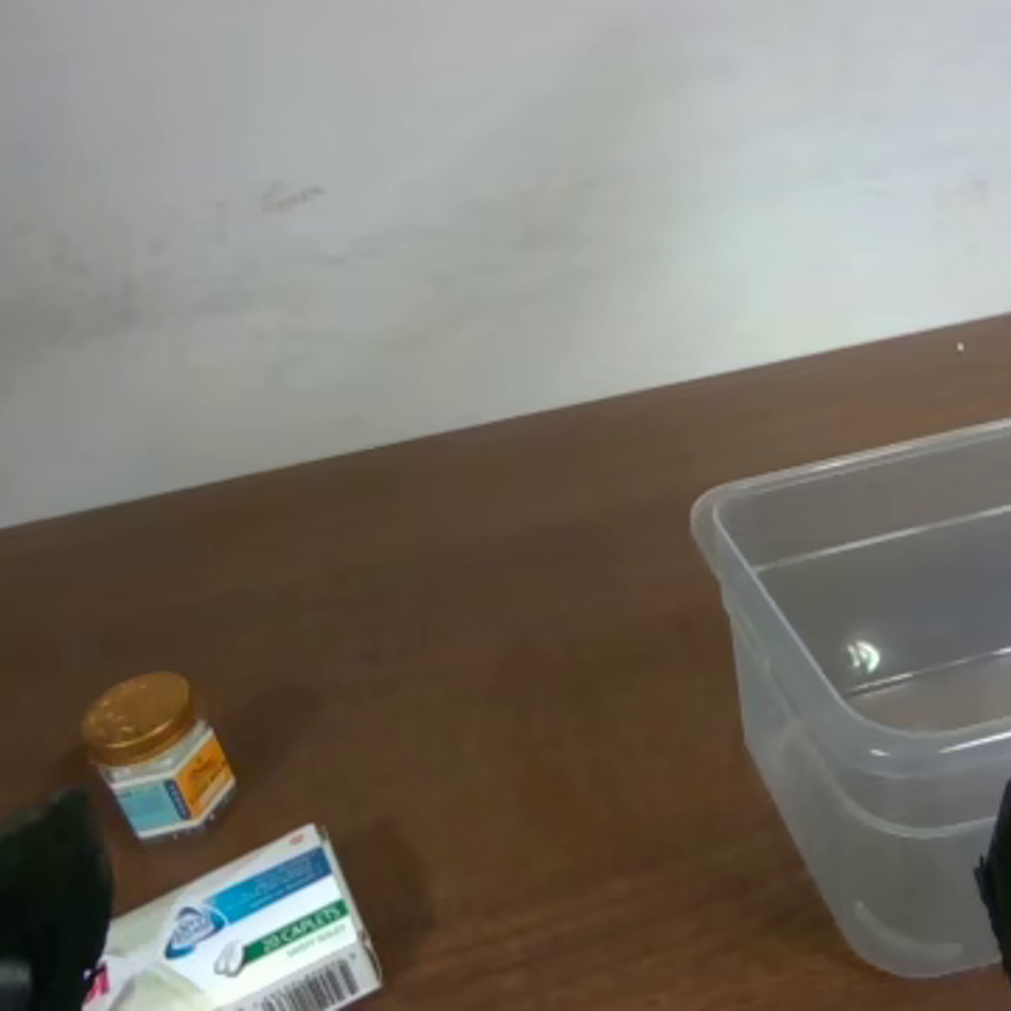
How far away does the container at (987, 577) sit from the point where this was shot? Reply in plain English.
From where the picture was taken, the container at (987, 577) is about 335 mm away.

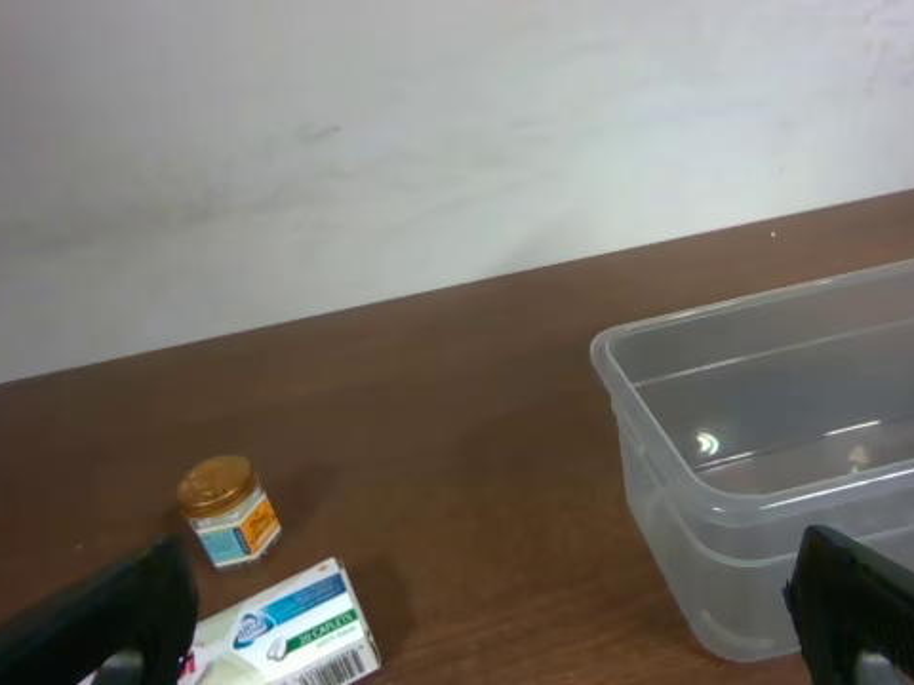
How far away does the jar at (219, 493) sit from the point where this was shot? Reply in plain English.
From where the picture was taken, the jar at (219, 493) is about 314 mm away.

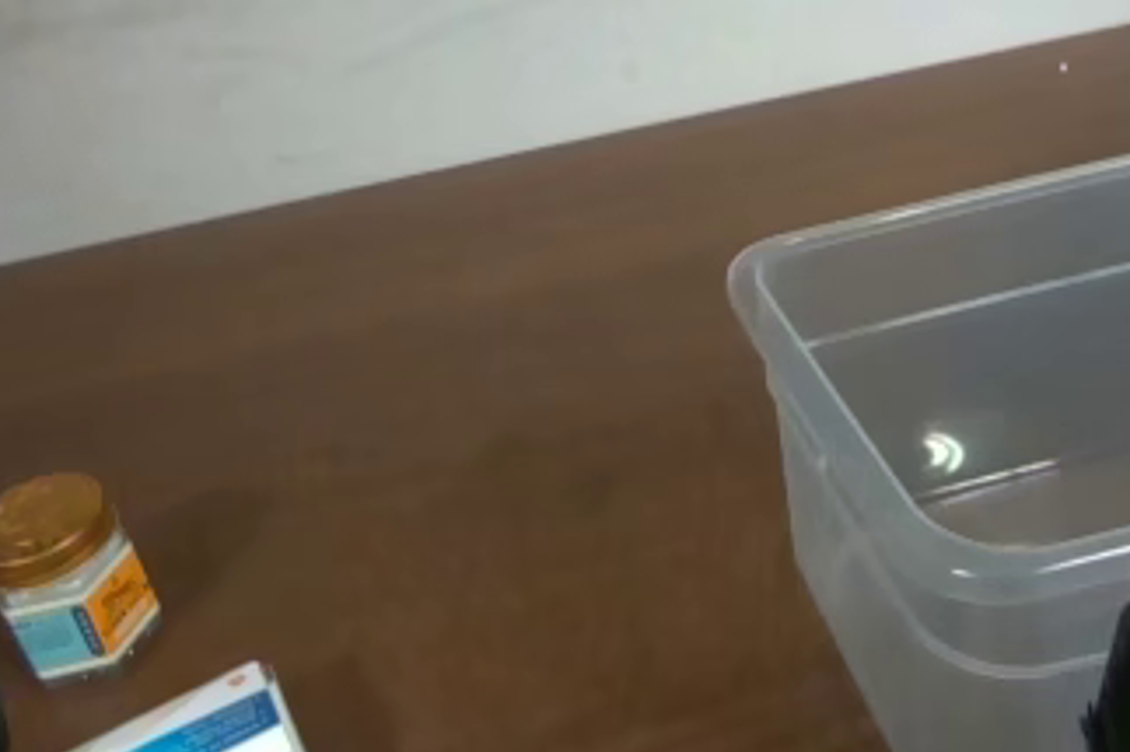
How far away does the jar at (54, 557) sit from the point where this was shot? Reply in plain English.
From where the picture was taken, the jar at (54, 557) is about 313 mm away.

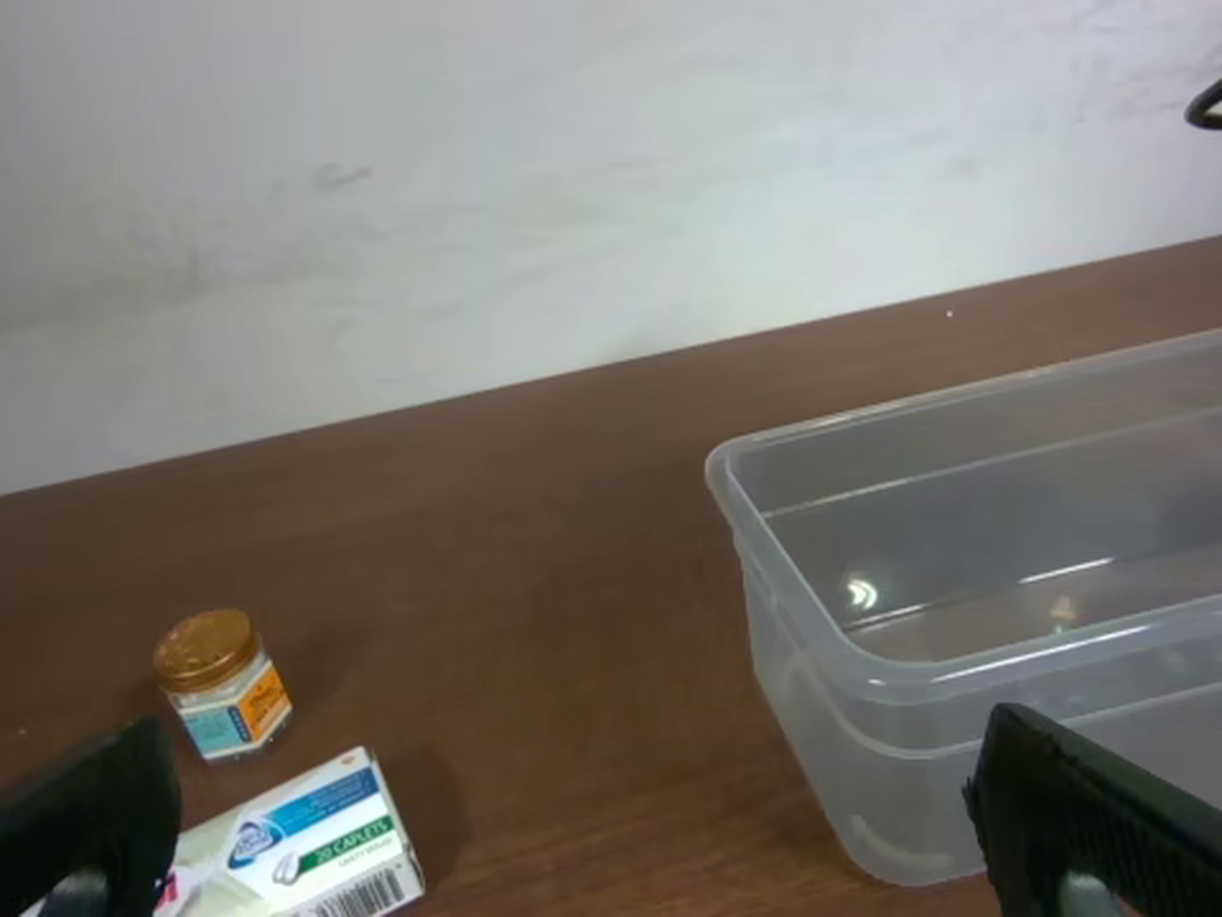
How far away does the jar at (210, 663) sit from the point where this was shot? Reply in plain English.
From where the picture was taken, the jar at (210, 663) is about 314 mm away.

